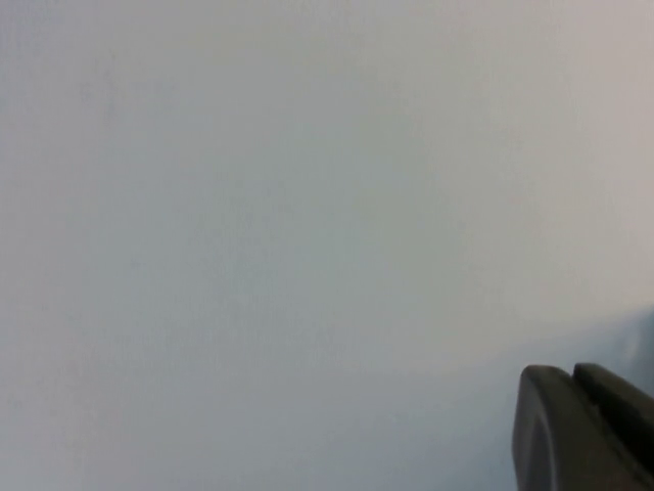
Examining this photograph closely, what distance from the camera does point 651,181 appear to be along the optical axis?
239 millimetres

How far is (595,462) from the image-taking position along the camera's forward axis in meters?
0.077

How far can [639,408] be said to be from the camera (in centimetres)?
9.1
